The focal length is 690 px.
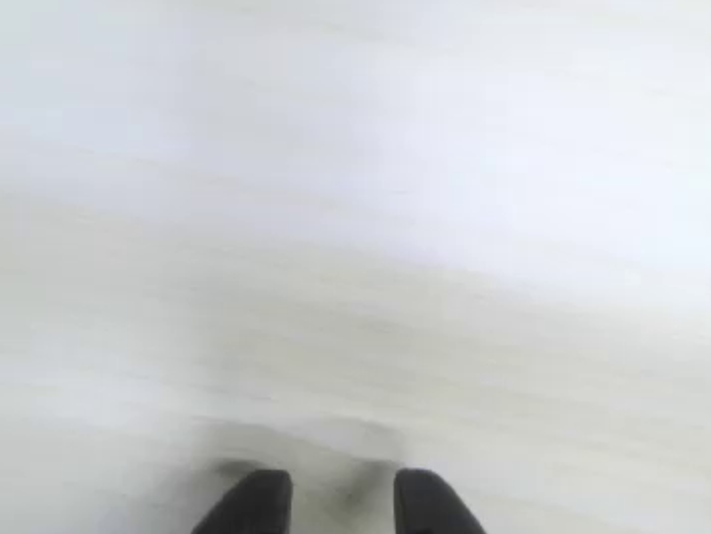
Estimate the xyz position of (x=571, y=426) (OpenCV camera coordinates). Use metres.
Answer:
(0.037, 0.028, 0.128)

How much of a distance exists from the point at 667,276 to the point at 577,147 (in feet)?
0.09

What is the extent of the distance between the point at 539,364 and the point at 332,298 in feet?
0.12

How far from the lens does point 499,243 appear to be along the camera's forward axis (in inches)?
4.96

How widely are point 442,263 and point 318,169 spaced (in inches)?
1.07

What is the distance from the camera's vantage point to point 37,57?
0.11m

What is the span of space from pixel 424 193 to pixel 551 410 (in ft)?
0.14

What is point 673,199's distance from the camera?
0.428ft

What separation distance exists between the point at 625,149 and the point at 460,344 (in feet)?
0.14

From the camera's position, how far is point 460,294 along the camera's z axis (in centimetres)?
12.5

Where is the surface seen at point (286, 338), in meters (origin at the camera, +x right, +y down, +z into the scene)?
(-0.012, 0.012, 0.120)

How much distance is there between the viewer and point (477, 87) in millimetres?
125

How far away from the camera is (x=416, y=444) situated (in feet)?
0.41

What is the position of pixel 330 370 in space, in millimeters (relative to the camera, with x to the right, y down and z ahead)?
(-4, 18, 121)

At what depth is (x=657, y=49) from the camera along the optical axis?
0.13 meters

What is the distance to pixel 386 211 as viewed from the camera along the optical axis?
12.3 cm

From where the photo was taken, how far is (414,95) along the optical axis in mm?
123

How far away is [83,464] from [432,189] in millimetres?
77
